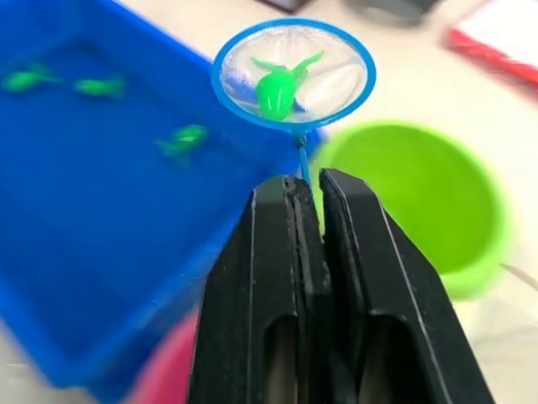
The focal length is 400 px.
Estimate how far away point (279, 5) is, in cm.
48.3
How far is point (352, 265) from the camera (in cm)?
6.3
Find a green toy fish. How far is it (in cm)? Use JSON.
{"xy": [111, 87], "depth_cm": 35.5}
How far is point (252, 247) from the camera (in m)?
0.065
